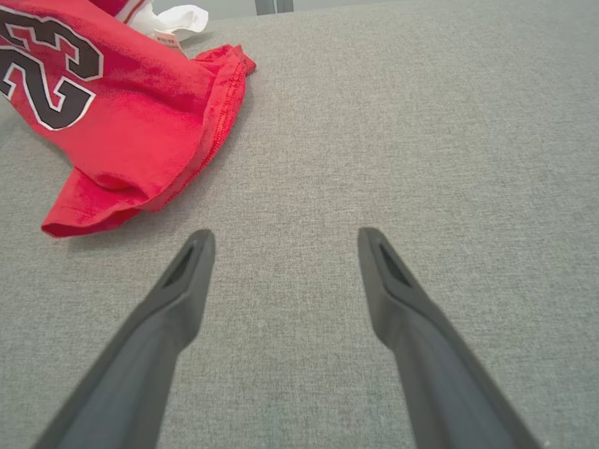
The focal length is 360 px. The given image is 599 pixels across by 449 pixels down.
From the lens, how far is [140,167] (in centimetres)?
23.0

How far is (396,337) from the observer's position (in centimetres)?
8.3

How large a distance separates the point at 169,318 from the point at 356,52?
32.8cm

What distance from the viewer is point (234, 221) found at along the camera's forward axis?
0.228 metres

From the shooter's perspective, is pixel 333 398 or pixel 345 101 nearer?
pixel 333 398

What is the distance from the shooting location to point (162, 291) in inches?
3.16

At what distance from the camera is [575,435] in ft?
0.553

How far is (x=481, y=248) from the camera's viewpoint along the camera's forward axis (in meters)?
0.212

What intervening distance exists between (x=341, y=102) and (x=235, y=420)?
0.759 ft

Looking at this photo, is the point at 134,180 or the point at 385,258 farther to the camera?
the point at 134,180

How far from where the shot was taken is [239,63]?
0.288 meters

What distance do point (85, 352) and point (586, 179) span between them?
317 millimetres

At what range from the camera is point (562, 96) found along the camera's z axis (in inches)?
11.11

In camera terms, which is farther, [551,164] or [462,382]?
[551,164]

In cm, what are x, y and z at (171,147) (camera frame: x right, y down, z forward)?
(-9.0, -5.4, 24.5)

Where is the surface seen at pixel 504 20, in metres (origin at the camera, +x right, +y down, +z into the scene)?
(0.208, -0.207, 0.367)

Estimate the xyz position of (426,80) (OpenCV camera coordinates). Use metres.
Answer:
(0.104, -0.119, 0.300)

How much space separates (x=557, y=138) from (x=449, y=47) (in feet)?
0.440

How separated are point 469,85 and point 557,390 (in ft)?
0.735

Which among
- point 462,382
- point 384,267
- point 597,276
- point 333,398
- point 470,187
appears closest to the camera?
point 462,382

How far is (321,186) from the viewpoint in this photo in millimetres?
240

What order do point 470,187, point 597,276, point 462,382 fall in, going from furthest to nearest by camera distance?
point 470,187 → point 597,276 → point 462,382

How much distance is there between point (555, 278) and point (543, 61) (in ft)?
0.702
